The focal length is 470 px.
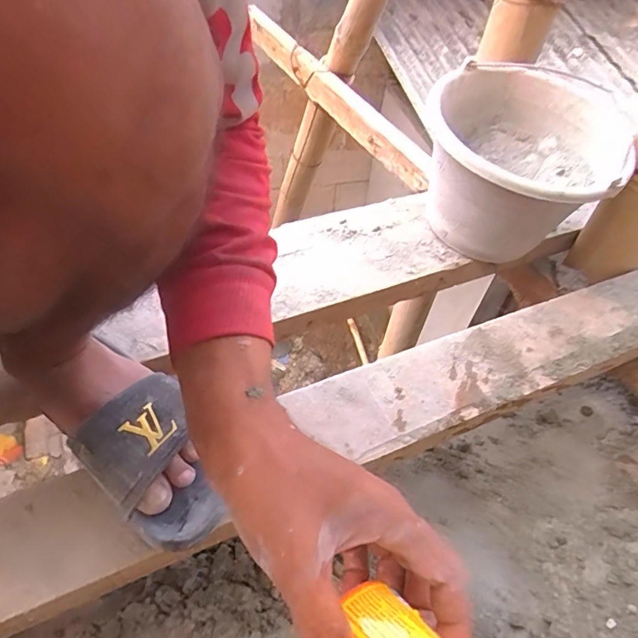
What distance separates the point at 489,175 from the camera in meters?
0.485

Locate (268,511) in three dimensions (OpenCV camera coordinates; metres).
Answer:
(-0.022, 0.085, 0.206)

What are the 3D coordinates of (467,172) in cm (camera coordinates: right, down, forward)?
(16.0, -15.7, 51.2)

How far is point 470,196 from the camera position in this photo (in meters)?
0.534

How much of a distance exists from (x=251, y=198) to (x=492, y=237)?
1.222 ft

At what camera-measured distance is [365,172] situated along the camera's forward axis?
8.126 ft

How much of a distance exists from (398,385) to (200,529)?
239mm

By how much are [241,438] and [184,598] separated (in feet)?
1.165

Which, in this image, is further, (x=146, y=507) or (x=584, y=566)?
(x=584, y=566)

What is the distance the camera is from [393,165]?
2.923 feet

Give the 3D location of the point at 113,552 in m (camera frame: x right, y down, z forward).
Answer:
(-0.169, 0.193, 0.388)

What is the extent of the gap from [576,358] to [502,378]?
0.097 metres

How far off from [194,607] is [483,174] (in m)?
0.525

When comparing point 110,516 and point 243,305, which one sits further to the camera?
point 110,516

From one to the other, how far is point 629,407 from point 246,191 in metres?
0.638

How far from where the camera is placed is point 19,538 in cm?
38.9

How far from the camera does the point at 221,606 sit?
45.9 centimetres

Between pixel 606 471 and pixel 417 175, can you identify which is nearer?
pixel 606 471

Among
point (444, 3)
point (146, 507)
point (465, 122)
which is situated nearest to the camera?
point (146, 507)

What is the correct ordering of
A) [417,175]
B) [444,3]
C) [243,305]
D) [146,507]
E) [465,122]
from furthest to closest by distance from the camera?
[444,3], [417,175], [465,122], [146,507], [243,305]

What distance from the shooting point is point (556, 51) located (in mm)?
1516

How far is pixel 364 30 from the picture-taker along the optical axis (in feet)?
3.047

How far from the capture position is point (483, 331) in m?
0.550
